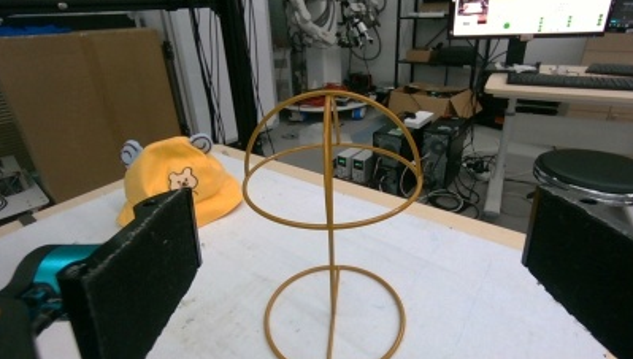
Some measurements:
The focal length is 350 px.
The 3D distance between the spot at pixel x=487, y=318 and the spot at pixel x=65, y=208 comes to 29 in.
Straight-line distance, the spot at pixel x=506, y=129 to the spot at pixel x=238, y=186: 60 in.
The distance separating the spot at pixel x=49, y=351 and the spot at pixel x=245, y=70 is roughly 43 in.
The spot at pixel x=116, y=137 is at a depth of 75 in.
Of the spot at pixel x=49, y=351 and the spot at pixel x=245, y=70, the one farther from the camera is the spot at pixel x=245, y=70.
